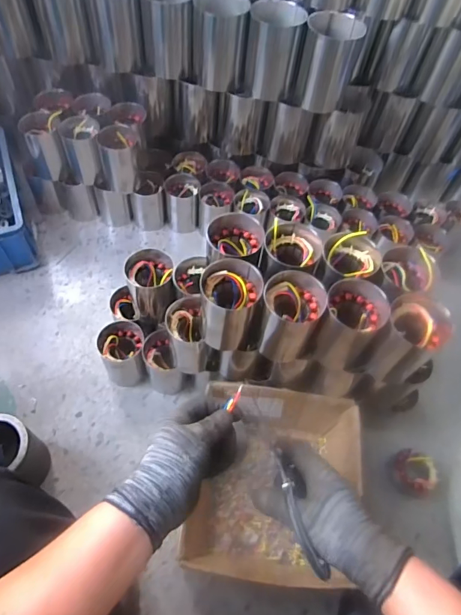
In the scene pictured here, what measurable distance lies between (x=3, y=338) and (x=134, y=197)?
0.450 metres

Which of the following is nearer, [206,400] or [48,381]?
[206,400]

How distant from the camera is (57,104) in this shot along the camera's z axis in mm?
1026

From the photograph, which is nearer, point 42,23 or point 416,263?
point 416,263

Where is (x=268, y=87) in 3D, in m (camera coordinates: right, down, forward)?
(0.086, -0.504, 0.974)

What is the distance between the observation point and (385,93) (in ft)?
3.462

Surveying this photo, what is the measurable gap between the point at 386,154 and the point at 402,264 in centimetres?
61.6

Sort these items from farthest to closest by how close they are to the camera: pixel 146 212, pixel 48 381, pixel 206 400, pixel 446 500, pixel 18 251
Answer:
pixel 146 212
pixel 18 251
pixel 48 381
pixel 446 500
pixel 206 400

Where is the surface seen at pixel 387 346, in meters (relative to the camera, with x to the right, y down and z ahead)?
(0.237, 0.059, 0.639)

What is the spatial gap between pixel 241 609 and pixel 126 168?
0.925 m

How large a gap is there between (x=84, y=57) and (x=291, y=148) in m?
0.537

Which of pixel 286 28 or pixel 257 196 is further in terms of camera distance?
pixel 257 196

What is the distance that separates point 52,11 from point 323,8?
0.583 meters

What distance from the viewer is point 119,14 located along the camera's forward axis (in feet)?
2.990

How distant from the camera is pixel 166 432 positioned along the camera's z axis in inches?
16.36

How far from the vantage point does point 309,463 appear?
440 mm

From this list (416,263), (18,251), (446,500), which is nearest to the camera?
(416,263)

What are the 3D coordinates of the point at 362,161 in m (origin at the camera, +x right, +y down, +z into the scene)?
(0.364, -0.403, 1.173)

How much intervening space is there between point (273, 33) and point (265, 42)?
0.024m

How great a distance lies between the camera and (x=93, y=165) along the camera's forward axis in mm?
1019

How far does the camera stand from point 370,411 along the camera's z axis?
79.4cm

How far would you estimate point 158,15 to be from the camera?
2.959 feet

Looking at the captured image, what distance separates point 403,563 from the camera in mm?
364
